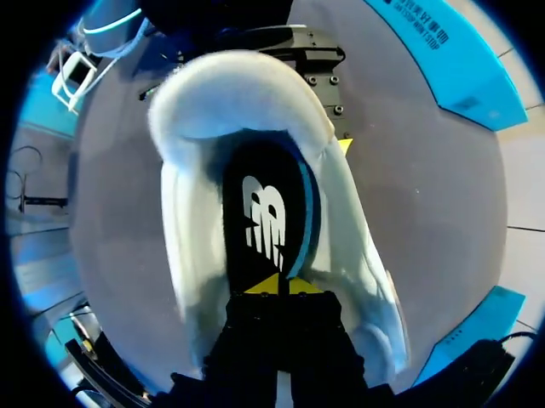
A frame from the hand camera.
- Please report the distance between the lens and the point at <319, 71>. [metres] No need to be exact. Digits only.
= 0.08
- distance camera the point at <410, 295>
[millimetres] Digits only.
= 158
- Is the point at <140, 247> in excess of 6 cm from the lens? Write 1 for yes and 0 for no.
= 1
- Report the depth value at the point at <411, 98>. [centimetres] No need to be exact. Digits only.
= 15
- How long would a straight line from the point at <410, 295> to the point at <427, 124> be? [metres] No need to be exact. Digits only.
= 0.21
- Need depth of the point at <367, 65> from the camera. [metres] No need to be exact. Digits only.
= 0.15
